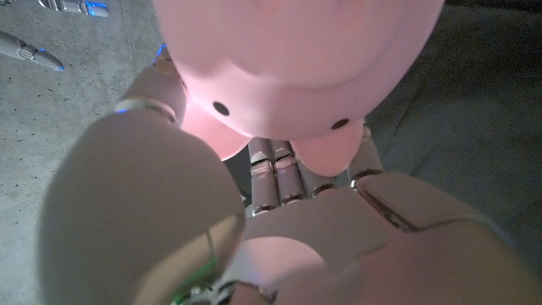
### how far apart the surface at (434, 66) and the surface at (463, 61)
About 4.7 cm.

### how far apart the surface at (47, 85) and the surface at (484, 79)
About 116.9 cm.

### how far apart the surface at (461, 81) and the surface at (416, 133)
About 12.9 cm.

### If I'm looking through this camera, how far away is the surface at (434, 66)?
About 43.5 cm.

### closest to cam between the surface at (47, 85) and the surface at (461, 81)?
The surface at (461, 81).

### How far away from the viewer does the surface at (416, 133) sit?
About 49.3 cm.

### More than 20 cm between the camera and the surface at (484, 79)?
Yes.

